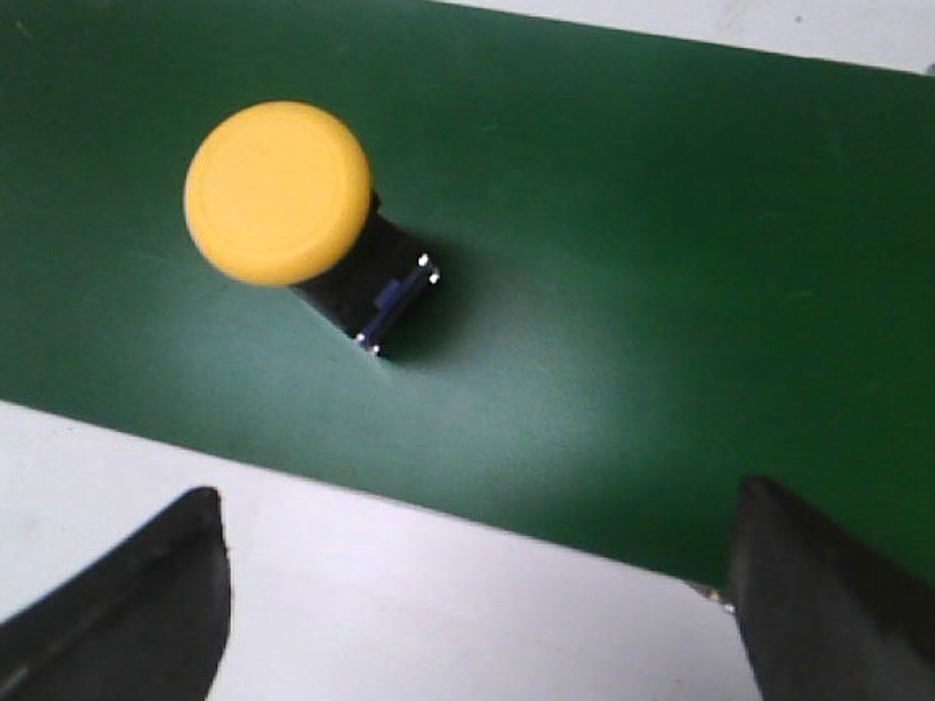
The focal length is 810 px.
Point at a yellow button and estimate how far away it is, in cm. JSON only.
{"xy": [277, 185], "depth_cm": 15.4}
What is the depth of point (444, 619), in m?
0.278
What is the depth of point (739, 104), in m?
0.234
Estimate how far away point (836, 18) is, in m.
0.310
